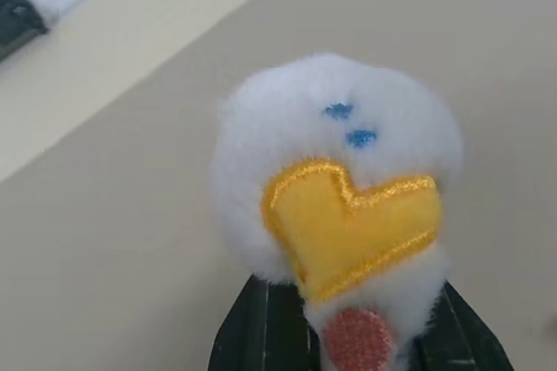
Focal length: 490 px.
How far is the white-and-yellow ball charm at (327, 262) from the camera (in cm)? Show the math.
Actual size ~ 3.0 cm
Edges: (234, 250), (445, 277)
Size in the image = sqrt((445 - 234)**2 + (277 - 250)**2) = 213 px
Depth = focal length * actual size / size in the image = 490 * 3.0 / 213 = 6.9 cm
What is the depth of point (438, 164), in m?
0.07
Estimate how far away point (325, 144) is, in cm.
6.9
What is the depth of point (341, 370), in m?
0.06
